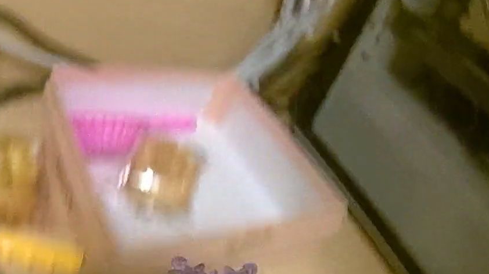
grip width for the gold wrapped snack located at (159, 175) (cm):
6
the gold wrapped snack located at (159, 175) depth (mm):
344
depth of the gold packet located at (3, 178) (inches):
11
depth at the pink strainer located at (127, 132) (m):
0.37
